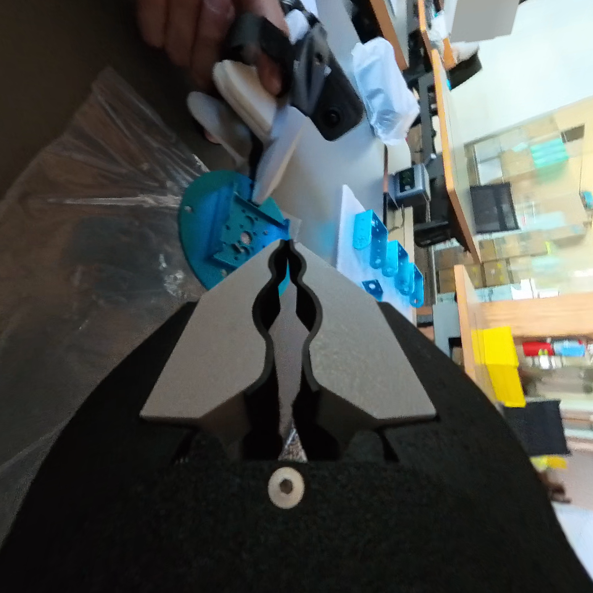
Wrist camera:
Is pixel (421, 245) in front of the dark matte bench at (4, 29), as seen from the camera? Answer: No
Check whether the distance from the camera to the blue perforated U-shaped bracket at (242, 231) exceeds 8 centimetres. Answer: Yes
